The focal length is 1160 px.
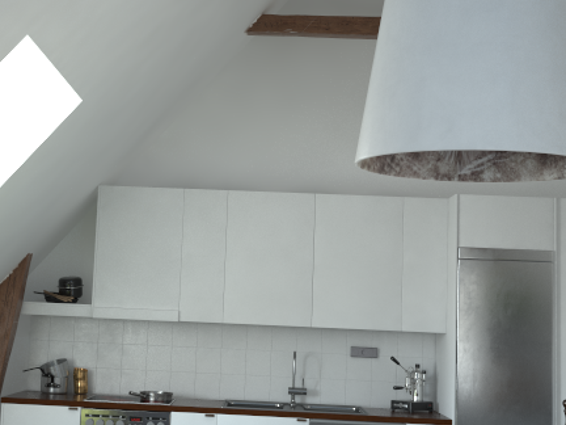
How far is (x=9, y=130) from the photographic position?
599 centimetres

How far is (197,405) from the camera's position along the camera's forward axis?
25.1 feet

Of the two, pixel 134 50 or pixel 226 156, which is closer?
pixel 134 50

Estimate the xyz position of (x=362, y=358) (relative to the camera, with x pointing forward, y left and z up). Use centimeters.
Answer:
(836, -55, -103)

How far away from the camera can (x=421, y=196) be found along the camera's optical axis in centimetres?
848

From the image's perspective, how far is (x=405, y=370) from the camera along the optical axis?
8129 millimetres

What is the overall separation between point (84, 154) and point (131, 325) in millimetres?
1831

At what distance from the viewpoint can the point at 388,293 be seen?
26.1 ft

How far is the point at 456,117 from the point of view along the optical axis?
10.1 feet

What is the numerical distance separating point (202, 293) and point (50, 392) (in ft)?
4.24

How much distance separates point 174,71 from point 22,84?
1778 millimetres

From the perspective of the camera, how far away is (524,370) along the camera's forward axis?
24.9ft

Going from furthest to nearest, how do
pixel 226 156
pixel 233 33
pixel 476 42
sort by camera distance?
pixel 226 156
pixel 233 33
pixel 476 42

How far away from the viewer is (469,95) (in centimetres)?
307

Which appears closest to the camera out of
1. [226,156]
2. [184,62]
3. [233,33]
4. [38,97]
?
[38,97]

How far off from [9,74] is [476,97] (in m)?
2.94

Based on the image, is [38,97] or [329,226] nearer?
[38,97]

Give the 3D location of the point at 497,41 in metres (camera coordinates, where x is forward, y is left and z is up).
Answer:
(3.10, -0.56, 0.45)

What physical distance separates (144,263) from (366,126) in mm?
4827

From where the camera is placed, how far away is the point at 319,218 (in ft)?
26.2

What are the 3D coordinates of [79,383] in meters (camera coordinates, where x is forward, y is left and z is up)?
(8.16, 1.43, -1.20)

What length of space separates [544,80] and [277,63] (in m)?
5.56

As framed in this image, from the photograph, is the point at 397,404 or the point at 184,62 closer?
the point at 184,62
